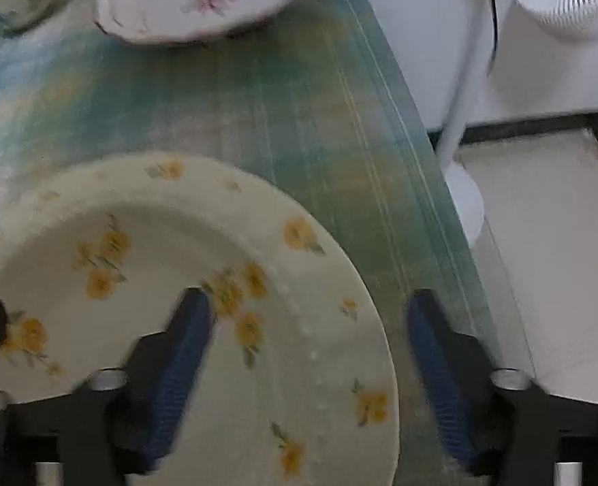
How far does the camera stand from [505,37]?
72.3 cm

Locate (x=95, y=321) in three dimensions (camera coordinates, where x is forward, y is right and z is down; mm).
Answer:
(170, -90, 37)

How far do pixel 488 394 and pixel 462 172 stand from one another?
101.6cm

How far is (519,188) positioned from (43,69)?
1.076 metres

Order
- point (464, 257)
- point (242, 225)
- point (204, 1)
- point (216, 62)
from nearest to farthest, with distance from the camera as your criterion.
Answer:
point (242, 225)
point (464, 257)
point (216, 62)
point (204, 1)

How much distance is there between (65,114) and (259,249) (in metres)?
0.202

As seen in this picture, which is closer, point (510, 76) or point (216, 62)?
point (216, 62)

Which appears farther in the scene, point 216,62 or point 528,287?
point 528,287

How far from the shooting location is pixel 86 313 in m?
0.171

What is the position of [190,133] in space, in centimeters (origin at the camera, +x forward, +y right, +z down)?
(23.0, -6.3, -6.2)

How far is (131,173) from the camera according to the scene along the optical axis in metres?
0.169

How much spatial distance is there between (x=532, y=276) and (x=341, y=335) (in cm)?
94.3

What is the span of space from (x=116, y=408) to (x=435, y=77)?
894 mm

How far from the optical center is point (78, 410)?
0.227 ft

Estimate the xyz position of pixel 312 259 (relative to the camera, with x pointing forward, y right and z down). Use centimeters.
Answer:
(14.5, 0.5, 0.6)

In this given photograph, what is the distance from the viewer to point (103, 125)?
24.1cm

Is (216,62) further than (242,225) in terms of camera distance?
Yes

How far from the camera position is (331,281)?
141 millimetres

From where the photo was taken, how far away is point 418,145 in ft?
0.693

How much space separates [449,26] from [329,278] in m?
0.739

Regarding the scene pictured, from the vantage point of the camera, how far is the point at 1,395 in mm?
69

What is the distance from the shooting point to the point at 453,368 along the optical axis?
0.084m

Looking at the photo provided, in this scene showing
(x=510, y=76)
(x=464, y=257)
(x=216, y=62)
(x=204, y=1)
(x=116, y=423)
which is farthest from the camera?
(x=510, y=76)
